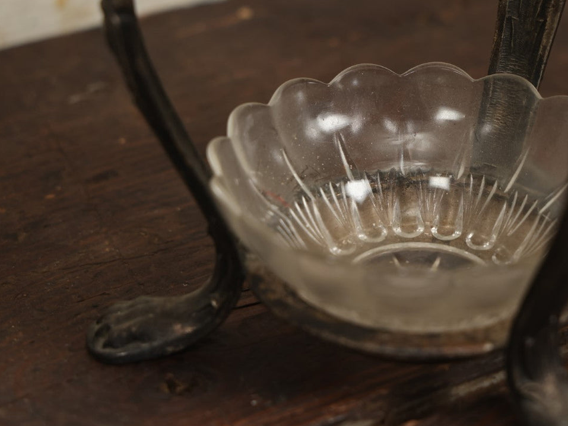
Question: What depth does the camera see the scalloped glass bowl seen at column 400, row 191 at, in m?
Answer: 0.397 m

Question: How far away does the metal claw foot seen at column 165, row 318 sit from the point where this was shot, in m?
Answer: 0.359 m

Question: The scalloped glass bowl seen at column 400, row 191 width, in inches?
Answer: 3.9 in

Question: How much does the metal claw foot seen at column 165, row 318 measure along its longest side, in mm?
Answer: 44 mm

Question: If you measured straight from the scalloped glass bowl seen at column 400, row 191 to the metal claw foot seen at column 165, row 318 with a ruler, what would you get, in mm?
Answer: 80 mm

